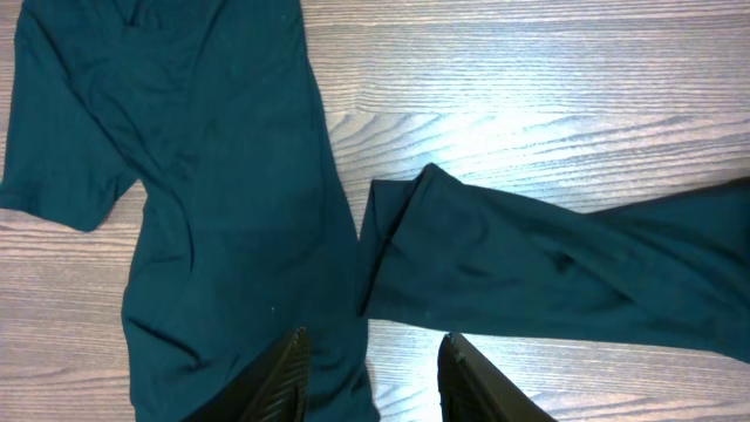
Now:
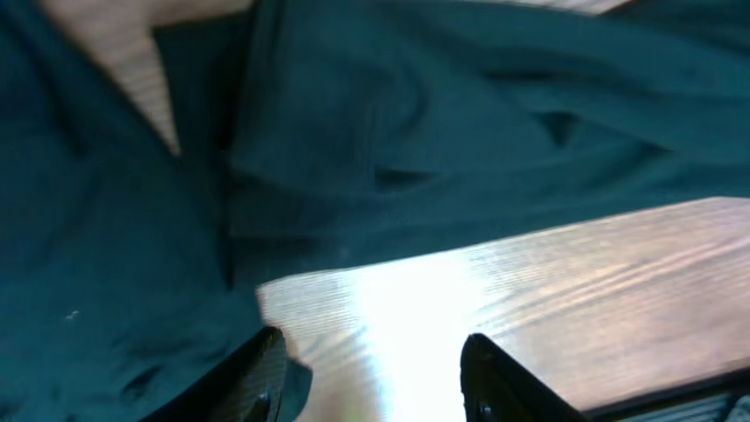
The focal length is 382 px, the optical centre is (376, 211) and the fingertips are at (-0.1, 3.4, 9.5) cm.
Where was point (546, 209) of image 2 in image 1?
[556, 316]
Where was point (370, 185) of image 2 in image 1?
[454, 271]
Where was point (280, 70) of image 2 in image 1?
[424, 206]
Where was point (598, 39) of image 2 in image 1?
[577, 224]
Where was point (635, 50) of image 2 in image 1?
[599, 233]
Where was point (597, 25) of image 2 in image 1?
[577, 218]
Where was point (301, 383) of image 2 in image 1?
[367, 419]
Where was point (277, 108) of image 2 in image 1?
[418, 221]
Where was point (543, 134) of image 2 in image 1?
[550, 264]
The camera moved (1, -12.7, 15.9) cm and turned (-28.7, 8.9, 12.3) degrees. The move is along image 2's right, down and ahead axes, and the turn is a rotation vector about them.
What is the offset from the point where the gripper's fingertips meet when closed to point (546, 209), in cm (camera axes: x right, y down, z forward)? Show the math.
In image 1: (556, 316)
Lens distortion: small
With the camera's turn undone = (556, 316) rotated by (28.7, -8.9, -12.3) degrees = (486, 88)
Parallax in y = 88 - 209 = -121 px
Pixels from centre = 88 - 211 = -123 px
Depth = (focal length * move down - pixels from centre * move ahead) / parallax = (382 * (-12.7) - (-123) * 15.9) / (-121) = (-4851.4 - (-1955.7)) / (-121) = -2895.7 / (-121) = 23.9 cm
Right of the camera = (x - centre x) * depth / focal length = (546 - 376) * 23.9 / 382 = 10.6 cm
Down from the camera = (y - centre y) * depth / focal length = (209 - 211) * 23.9 / 382 = -0.1 cm
Offset = (right, down, depth) - fingertips = (10.6, -0.1, 23.9) - (-0.1, 3.4, 9.5) = (10.7, -3.5, 14.4) cm
Would the fingertips close on that exact spot? no
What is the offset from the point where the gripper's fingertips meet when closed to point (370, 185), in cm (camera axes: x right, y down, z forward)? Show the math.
In image 1: (454, 271)
Lens distortion: small
With the camera's turn undone = (454, 271) rotated by (28.7, -8.9, -12.3) degrees = (385, 63)
Parallax in y = 63 - 185 = -122 px
Pixels from centre = 63 - 211 = -148 px
Depth = (focal length * move down - pixels from centre * move ahead) / parallax = (382 * (-12.7) - (-148) * 15.9) / (-122) = (-4851.4 - (-2353.2)) / (-122) = -2498.2 / (-122) = 20.5 cm
Right of the camera = (x - centre x) * depth / focal length = (370 - 376) * 20.5 / 382 = -0.3 cm
Down from the camera = (y - centre y) * depth / focal length = (185 - 211) * 20.5 / 382 = -1.4 cm
Offset = (right, down, depth) - fingertips = (-0.3, -1.4, 20.5) - (-0.1, 3.4, 9.5) = (-0.2, -4.8, 11.0) cm
Would the fingertips close on that exact spot? no
